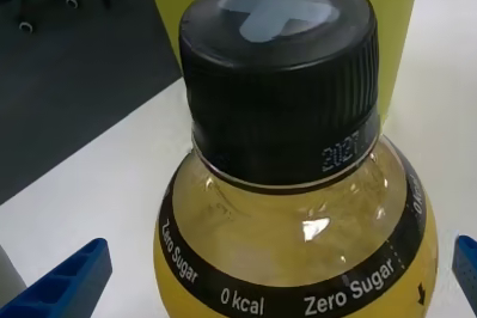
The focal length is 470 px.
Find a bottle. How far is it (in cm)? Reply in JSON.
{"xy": [304, 273], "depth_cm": 7.8}
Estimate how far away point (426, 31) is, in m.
0.44
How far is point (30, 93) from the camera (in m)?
1.58
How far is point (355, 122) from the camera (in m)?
0.07
